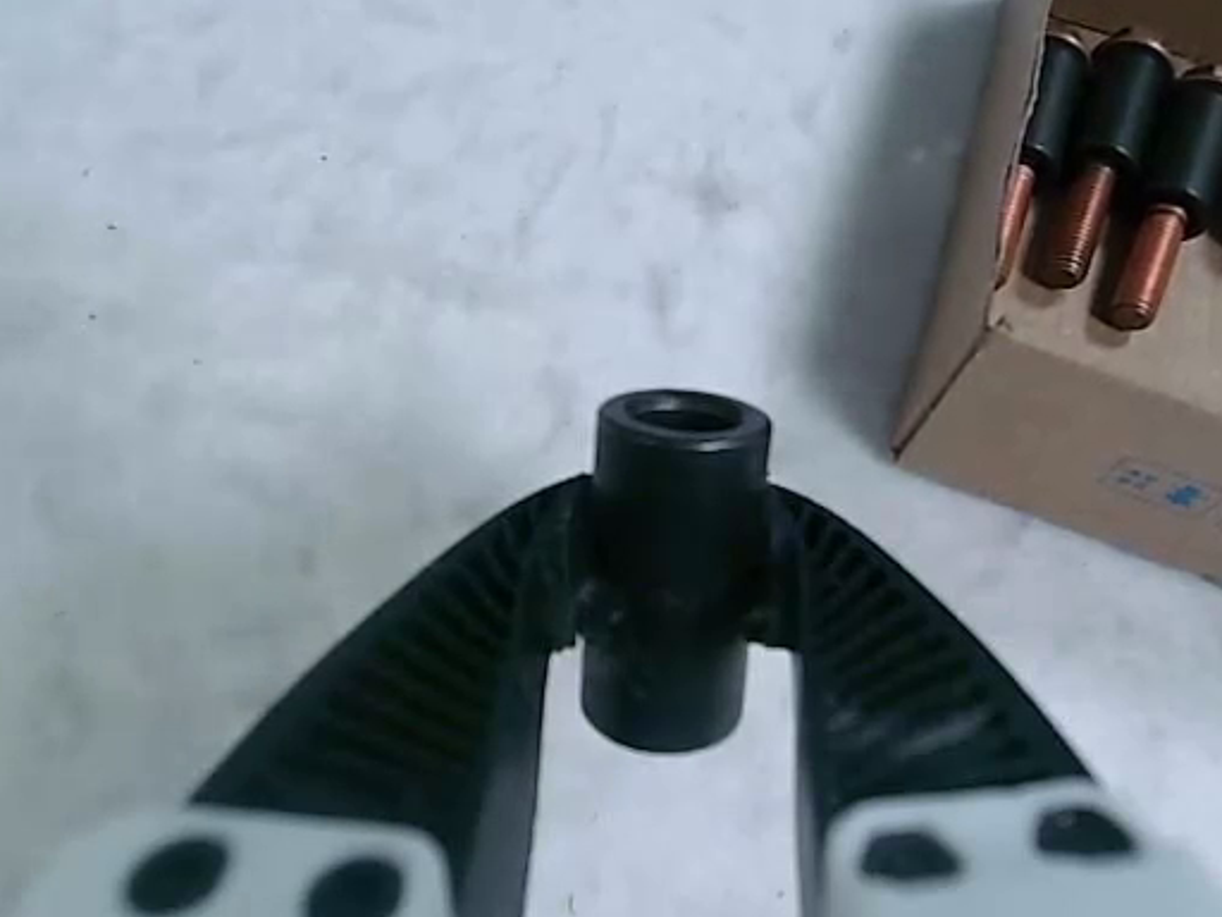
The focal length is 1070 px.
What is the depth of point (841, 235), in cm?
24.0
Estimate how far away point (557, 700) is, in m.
0.182
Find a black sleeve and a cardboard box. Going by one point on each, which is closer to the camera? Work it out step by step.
Black sleeve: at (676, 614), depth ≈ 12.4 cm
Cardboard box: at (1187, 474), depth ≈ 18.2 cm
Depths: 12.4 < 18.2
Answer: black sleeve
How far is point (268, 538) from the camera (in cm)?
18.9
